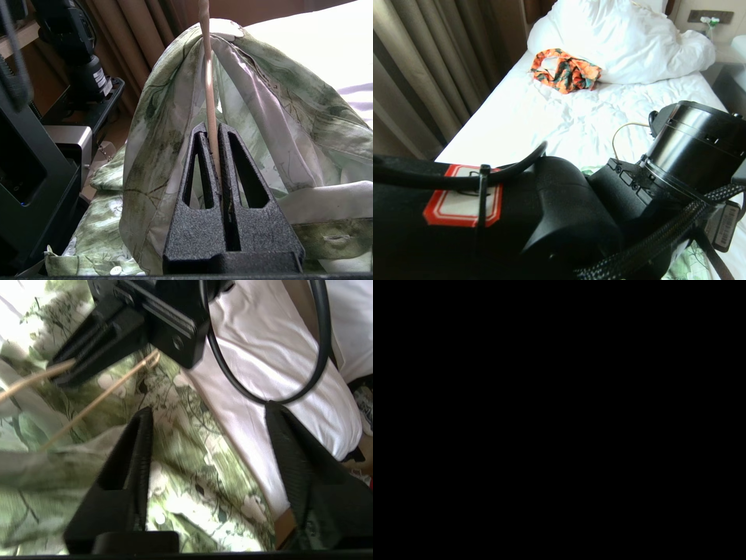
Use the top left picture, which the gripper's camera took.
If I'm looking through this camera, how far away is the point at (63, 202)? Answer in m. 0.443 m
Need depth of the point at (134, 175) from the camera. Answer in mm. 180 mm
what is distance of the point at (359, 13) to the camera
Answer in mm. 519 mm
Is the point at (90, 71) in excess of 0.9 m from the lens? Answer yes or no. No
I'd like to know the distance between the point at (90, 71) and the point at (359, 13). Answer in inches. 24.1 in
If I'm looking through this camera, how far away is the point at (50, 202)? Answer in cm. 41.2 cm
